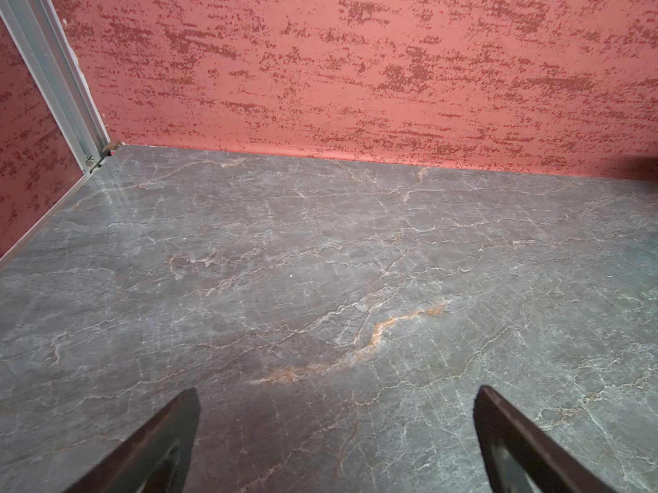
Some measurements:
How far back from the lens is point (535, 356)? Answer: The distance between the camera and point (535, 356) comes out to 22.5 centimeters.
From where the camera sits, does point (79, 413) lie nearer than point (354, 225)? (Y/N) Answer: Y.
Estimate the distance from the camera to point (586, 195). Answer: The z-distance from the camera to point (586, 195) is 42.3 centimeters.
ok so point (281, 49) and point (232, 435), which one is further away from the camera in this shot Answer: Measured from the camera, the farther of point (281, 49) and point (232, 435) is point (281, 49).
